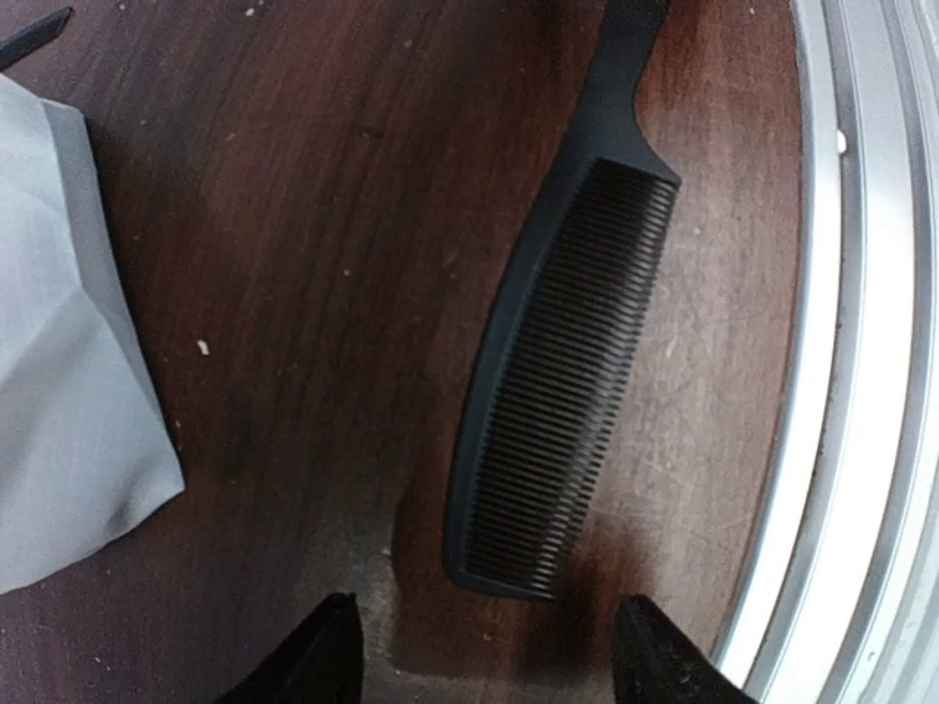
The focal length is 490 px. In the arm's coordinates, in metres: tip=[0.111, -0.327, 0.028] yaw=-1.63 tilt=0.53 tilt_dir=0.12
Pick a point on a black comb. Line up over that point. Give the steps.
Black comb: at (568, 311)
Where the gripper would land: (495, 592)
Offset right in the image ≈ 0.017 m
Offset up in the image ≈ 0.068 m
Image right, in the arm's axes = (cos(yaw), sin(yaw)) = (cos(-1.63), sin(-1.63)) = (-0.059, -0.998)
Image up, in the arm's axes = (-sin(yaw), cos(yaw)) = (0.998, -0.059)
Move = offset right × image right + offset up × image up = 0.017 × (-0.059, -0.998) + 0.068 × (0.998, -0.059) = (0.067, -0.021) m
New position = tip + move = (0.111, -0.327) + (0.067, -0.021) = (0.178, -0.348) m
Distance to move = √(0.067² + (-0.021)²) = 0.070 m
Lined up to begin with (within 0.02 m)? 0.070 ≥ 0.02, so no
